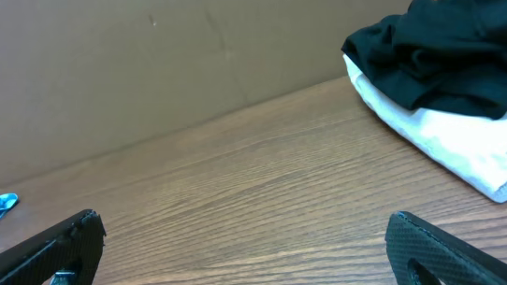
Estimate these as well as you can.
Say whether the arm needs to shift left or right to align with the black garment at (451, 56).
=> I'd say right.
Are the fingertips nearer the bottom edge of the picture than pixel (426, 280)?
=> No.
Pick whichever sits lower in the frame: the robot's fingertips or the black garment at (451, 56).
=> In the frame, the robot's fingertips appear lower than the black garment at (451, 56).
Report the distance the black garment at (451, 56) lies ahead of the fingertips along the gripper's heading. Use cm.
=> 21.0 centimetres.
